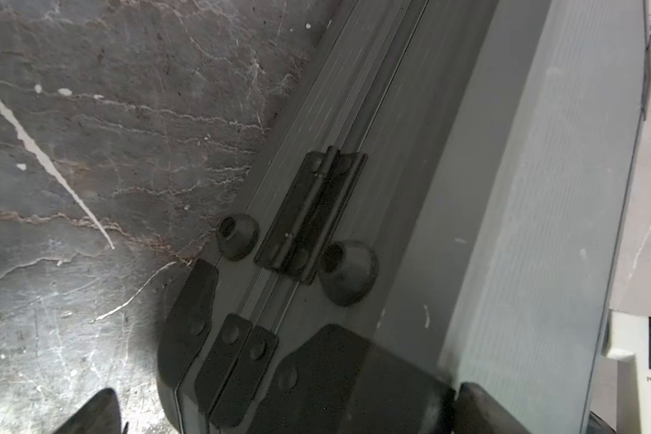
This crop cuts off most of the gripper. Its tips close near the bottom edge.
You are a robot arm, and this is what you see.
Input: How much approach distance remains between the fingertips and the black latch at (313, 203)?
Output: I'd say 4.7 centimetres.
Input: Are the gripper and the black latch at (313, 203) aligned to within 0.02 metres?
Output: no
